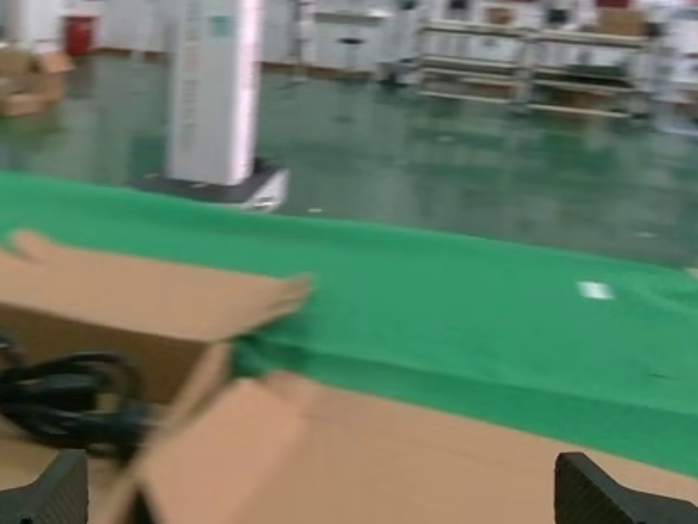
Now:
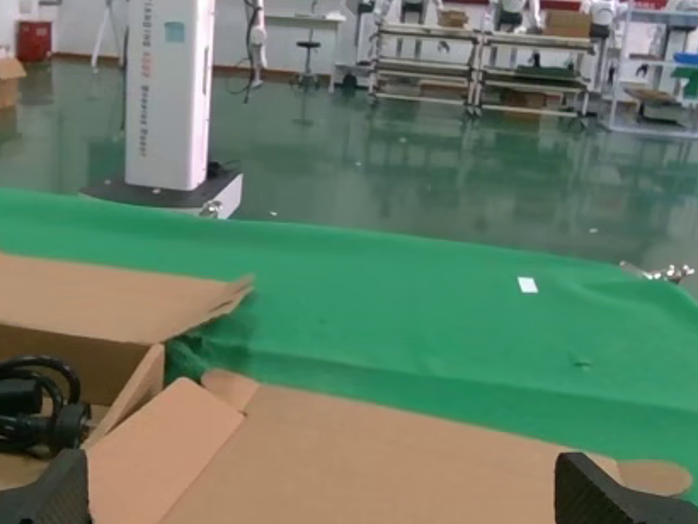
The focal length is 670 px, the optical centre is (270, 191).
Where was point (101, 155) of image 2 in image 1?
[144, 149]
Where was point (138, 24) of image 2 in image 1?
[183, 19]
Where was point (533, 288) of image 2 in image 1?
[604, 294]
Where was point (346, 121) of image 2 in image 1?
[388, 119]
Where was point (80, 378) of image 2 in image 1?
[142, 375]
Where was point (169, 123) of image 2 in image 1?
[213, 118]
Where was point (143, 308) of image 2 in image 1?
[200, 304]
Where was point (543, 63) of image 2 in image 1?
[594, 62]
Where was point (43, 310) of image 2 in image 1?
[100, 303]
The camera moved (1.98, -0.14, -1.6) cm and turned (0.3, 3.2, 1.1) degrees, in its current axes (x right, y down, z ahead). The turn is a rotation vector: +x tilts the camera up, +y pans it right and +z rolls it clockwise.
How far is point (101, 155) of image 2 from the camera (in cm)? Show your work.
Same point in image 1: (144, 149)
Lens distortion: small
With the camera's turn undone = (144, 149) rotated by (-0.3, -3.2, -1.1) degrees = (104, 155)
Disparity in x = 104 - 101 = 3 px, too small to triangulate
Estimated depth ≈ 412.5 cm
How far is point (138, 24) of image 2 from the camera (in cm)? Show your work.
Same point in image 1: (183, 19)
Lens distortion: small
With the camera's turn undone = (183, 19) rotated by (-0.3, -3.2, -1.1) degrees = (141, 23)
Disparity in x = 141 - 138 = 3 px, too small to triangulate
Estimated depth ≈ 251.8 cm
